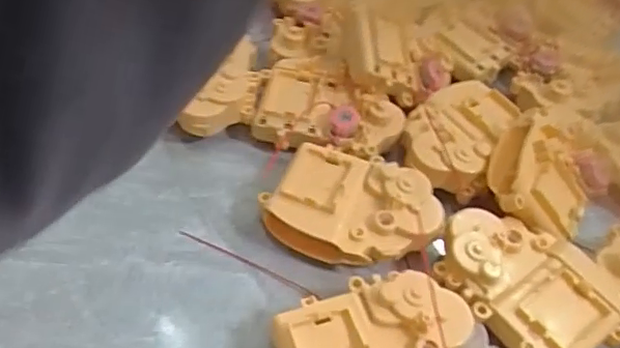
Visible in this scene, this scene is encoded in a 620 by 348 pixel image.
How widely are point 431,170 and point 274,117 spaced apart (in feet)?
0.35

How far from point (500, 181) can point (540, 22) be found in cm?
20.4

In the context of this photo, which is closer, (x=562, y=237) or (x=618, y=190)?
(x=562, y=237)

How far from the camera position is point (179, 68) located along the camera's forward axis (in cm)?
9.0

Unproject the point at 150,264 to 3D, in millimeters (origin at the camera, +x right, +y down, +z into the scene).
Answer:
(-93, 53, 343)

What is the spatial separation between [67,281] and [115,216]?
1.91 inches

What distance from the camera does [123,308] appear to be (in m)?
0.33

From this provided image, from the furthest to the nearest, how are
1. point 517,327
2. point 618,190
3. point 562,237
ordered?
point 618,190, point 562,237, point 517,327

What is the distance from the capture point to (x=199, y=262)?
1.140 ft

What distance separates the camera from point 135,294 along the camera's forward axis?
0.33 m

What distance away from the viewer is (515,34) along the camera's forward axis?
47.3 centimetres

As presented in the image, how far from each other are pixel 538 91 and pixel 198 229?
10.57 inches

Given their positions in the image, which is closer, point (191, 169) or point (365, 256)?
point (365, 256)

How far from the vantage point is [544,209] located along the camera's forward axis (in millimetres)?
350

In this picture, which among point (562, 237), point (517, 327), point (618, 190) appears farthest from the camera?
point (618, 190)

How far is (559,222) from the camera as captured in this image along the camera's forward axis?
354 mm

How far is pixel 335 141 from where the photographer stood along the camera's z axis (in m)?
0.38

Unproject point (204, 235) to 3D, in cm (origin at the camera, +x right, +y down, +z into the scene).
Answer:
(-6.4, 3.8, 35.9)

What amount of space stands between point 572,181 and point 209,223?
22.6 cm

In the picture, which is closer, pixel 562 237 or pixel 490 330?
pixel 490 330

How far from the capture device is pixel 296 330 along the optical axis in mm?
290

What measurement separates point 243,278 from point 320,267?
0.152 feet

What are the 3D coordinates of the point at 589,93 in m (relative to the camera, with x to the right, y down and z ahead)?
(0.208, -0.060, 0.439)
